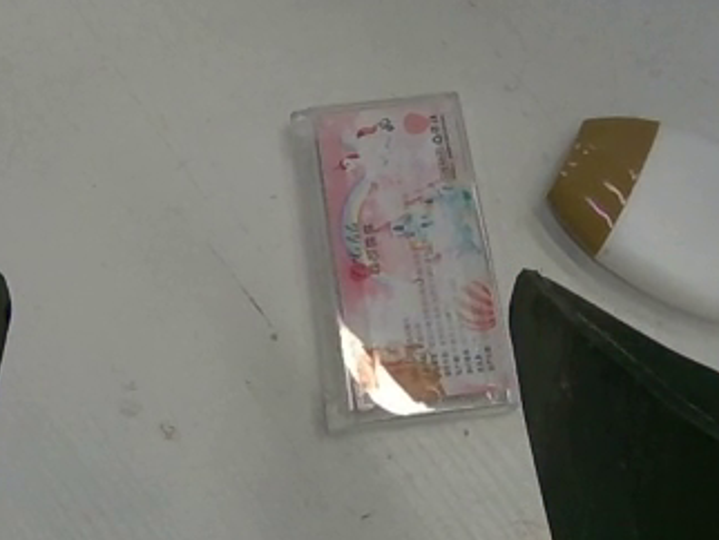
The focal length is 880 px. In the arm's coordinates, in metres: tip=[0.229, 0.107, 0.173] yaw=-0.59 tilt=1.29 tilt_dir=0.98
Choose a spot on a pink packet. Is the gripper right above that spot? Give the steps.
Pink packet: pixel (418, 342)
Where the gripper would land: (285, 435)
Offset right in the picture ~ 0.045 m
Offset up in the picture ~ 0.028 m
Picture right, in the arm's axes = (cos(yaw), sin(yaw)) = (cos(-0.59), sin(-0.59)) = (0.831, -0.556)
Picture up, in the arm's axes = (-sin(yaw), cos(yaw)) = (0.556, 0.831)
Move = offset right * picture right + offset up * picture up = 0.045 * (0.831, -0.556) + 0.028 * (0.556, 0.831) = (0.053, -0.002) m
Goal = tip + move = (0.229, 0.107) + (0.053, -0.002) = (0.282, 0.105) m
Length of the move = sqrt(0.053**2 + (-0.002)**2) = 0.053 m
Lined up (within 0.02 m)? 0.053 >= 0.02, so no
